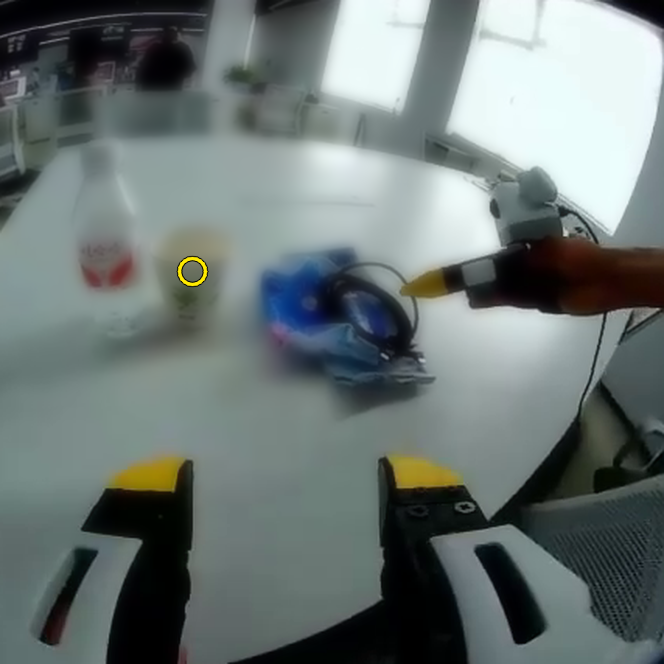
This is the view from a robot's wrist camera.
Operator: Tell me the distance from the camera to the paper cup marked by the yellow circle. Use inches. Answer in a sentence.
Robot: The estimated depth of the paper cup marked by the yellow circle from the camera is 10.0 in.
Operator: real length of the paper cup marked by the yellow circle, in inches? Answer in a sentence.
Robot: The true length of the paper cup marked by the yellow circle, not its pixel size, is 3.5 in.
